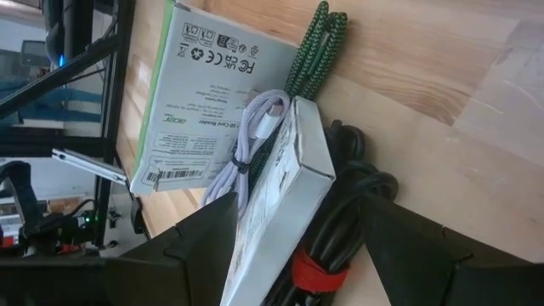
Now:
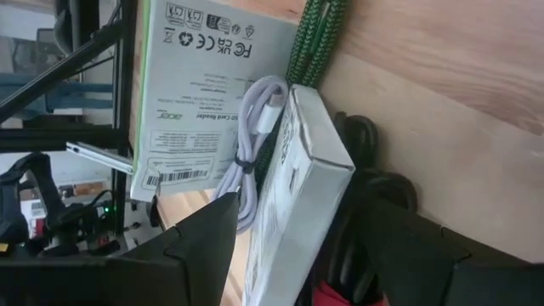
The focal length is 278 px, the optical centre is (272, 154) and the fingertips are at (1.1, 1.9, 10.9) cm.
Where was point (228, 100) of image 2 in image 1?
[228, 109]
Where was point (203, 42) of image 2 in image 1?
[212, 57]
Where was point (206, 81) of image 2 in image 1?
[210, 91]
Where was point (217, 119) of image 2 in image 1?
[216, 125]
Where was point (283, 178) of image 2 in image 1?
[275, 178]
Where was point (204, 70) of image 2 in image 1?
[210, 81]
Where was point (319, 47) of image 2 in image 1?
[318, 67]
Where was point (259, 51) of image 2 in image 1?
[261, 68]
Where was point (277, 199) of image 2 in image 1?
[268, 195]
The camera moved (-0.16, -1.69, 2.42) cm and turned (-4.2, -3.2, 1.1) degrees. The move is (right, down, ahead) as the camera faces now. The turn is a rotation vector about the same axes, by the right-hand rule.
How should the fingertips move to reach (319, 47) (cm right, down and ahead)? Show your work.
In image 1: (318, 67)
Lens distortion: too large to triangulate
Depth by eye ≈ 13.8 cm
Right of the camera = (x − centre x) × depth ÷ focal length = (319 − 272) × 13.8 ÷ 278 = 2.3 cm
Down from the camera = (y − centre y) × depth ÷ focal length = (47 − 154) × 13.8 ÷ 278 = -5.3 cm
From the fingertips = (right, down, depth) − fingertips = (2.3, -5.3, 13.8) − (1.1, 1.9, 10.9) = (1.2, -7.2, 2.9) cm
Would the fingertips close on that exact spot? no
